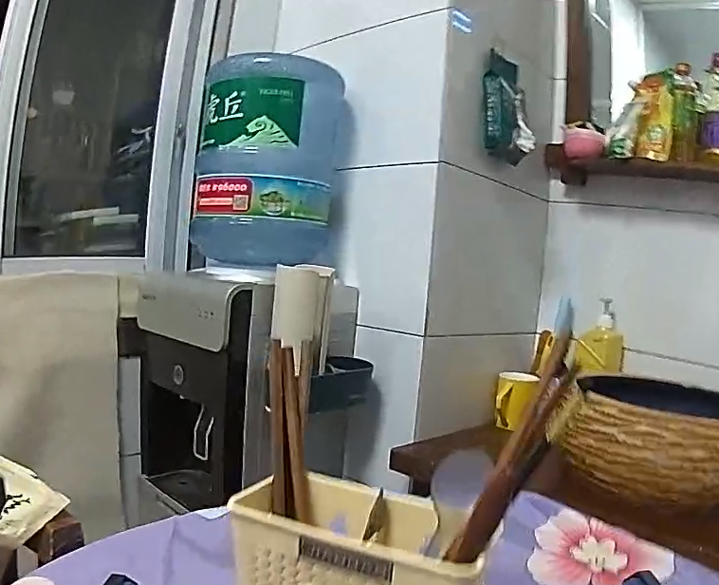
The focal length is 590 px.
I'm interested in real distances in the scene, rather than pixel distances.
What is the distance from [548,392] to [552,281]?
99.5 cm

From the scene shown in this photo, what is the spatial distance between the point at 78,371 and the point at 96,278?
18.2 centimetres

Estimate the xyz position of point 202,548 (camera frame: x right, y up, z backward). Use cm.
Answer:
(-15.7, -24.5, -51.9)

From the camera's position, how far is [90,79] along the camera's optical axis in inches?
42.66

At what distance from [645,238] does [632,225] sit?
0.041 metres

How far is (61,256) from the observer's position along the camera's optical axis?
104.6cm

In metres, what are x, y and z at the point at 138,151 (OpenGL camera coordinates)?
(-0.476, 0.321, -1.189)

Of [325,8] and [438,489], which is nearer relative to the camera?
[438,489]

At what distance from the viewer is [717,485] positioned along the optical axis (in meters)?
0.637

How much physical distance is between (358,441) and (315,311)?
32.7 centimetres

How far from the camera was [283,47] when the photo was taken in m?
1.287

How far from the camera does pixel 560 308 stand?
1.194 metres

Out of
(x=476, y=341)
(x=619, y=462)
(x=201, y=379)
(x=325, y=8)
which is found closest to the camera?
(x=619, y=462)

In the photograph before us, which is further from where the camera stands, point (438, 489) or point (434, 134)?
point (434, 134)

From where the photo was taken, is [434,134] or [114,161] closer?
[434,134]

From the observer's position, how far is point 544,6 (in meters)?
1.193

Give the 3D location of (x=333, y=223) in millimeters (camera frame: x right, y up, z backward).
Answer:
(-51, 135, -1141)

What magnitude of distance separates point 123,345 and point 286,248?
1.295ft

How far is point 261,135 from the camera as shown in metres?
0.955

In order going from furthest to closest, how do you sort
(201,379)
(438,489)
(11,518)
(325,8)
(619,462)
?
(325,8), (201,379), (619,462), (11,518), (438,489)

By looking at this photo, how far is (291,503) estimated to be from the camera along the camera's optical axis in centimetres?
34.3

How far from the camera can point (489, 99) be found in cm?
102.1

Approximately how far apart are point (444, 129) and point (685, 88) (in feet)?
1.607
